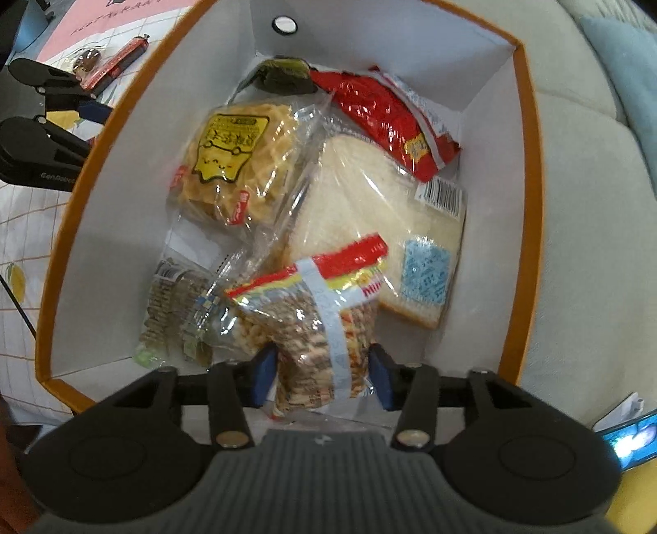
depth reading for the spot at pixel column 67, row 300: 0.106 m.
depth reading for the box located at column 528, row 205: 0.130 m.
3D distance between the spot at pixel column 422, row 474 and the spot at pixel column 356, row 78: 0.237 m.
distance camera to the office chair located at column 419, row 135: Not in the image.
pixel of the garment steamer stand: No garment steamer stand in this image.
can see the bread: Yes.
